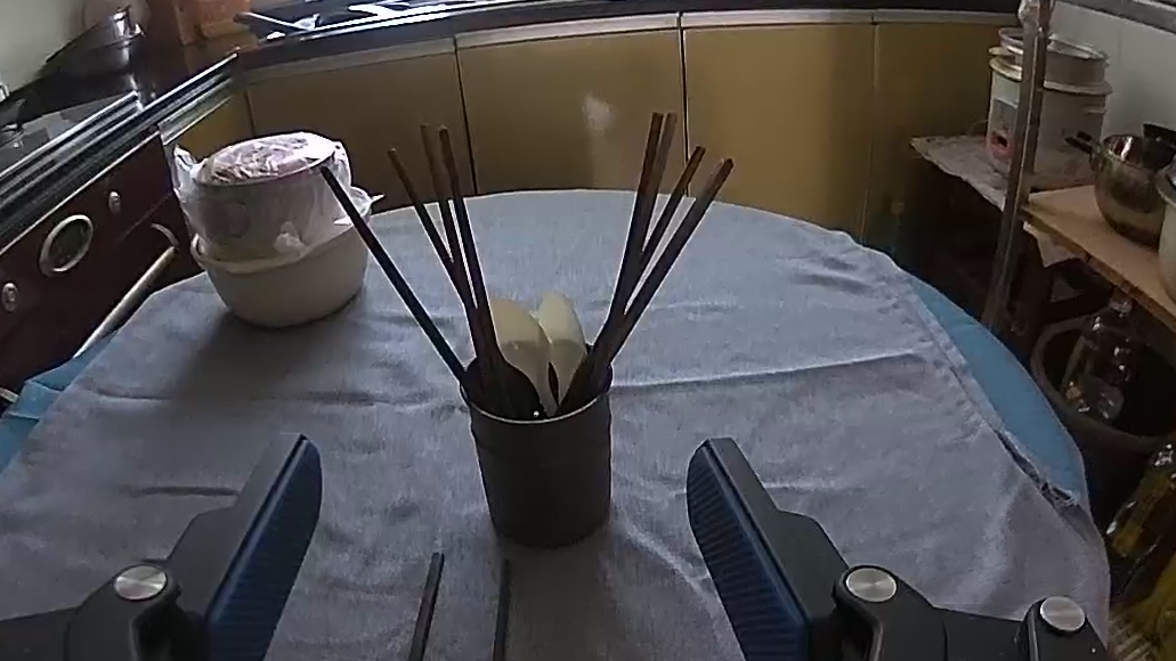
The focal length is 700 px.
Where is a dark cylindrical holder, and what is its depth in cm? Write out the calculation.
Location: (545, 471)
Edge pixels: (483, 480), (611, 462)
Size in the image = sqrt((611 - 483)**2 + (480 - 462)**2) = 129 px
Actual size ~ 7.2 cm
Depth = focal length * actual size / size in the image = 700 * 7.2 / 129 = 39.1 cm
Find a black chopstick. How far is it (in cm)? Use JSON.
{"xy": [431, 584], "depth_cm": 36.9}
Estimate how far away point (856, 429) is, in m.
0.43
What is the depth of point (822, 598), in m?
0.07
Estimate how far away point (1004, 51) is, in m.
0.96
